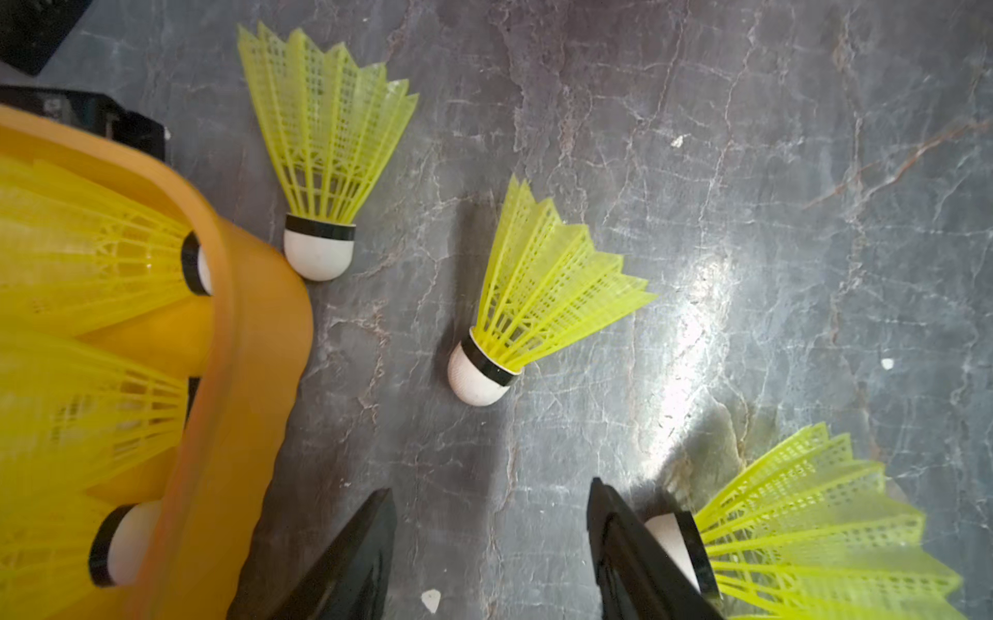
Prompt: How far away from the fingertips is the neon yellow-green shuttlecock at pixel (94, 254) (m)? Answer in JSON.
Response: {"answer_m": 0.157}

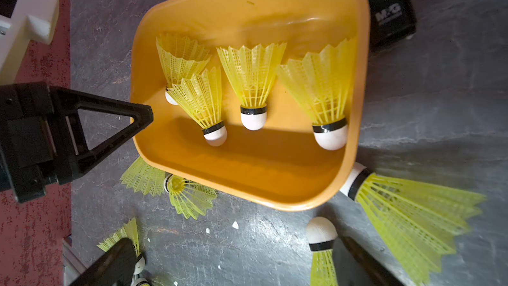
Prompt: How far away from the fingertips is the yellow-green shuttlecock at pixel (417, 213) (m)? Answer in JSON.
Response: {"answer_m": 0.114}

